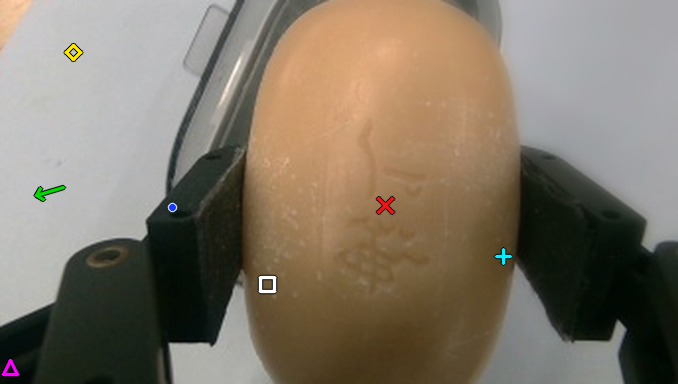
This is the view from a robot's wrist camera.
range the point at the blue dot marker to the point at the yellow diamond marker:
166 mm.
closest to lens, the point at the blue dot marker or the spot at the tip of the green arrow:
The point at the blue dot marker.
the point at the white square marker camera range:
87 mm.
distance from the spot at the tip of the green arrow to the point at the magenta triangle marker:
154 mm.
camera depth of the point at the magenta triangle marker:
66 mm.
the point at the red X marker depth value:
78 mm.
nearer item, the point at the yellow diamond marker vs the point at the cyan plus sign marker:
The point at the cyan plus sign marker.
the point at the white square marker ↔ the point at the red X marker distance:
29 mm.
